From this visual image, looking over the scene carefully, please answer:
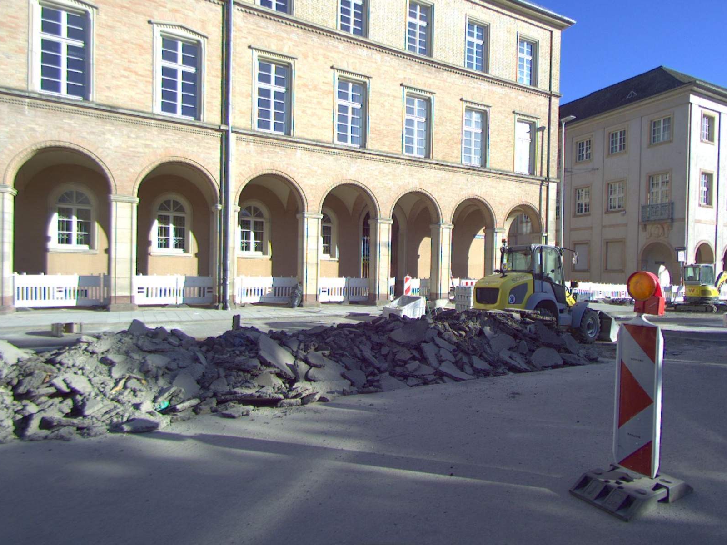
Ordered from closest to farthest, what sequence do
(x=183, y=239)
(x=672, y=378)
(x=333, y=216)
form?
(x=672, y=378), (x=183, y=239), (x=333, y=216)

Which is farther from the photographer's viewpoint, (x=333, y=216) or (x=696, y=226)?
(x=696, y=226)

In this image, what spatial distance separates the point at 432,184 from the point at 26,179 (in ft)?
48.3

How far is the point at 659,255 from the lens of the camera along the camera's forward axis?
31369 millimetres

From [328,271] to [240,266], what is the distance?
3.94 m

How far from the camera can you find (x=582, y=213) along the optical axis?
34.2m

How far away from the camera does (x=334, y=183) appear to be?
20005mm

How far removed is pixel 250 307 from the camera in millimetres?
14931

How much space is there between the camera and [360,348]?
22.4 feet

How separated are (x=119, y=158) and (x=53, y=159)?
12.0 feet

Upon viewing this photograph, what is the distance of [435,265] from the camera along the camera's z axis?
19481mm

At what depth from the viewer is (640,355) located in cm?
305

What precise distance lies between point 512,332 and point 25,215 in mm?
16107

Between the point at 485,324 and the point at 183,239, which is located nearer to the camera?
the point at 485,324

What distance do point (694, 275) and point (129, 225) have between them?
25783 millimetres

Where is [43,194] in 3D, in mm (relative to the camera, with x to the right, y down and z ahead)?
(-10817, -2553, 15672)

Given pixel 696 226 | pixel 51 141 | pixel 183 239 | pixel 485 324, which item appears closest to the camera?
pixel 485 324

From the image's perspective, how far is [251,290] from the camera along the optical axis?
1909 centimetres

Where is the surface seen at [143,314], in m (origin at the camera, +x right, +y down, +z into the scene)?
(-6.08, 1.11, 12.69)

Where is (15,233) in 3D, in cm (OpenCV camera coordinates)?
(-1151, -123, 1533)

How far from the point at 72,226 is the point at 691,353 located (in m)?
18.6

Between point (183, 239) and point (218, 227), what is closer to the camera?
point (218, 227)

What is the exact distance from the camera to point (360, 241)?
70.7 feet
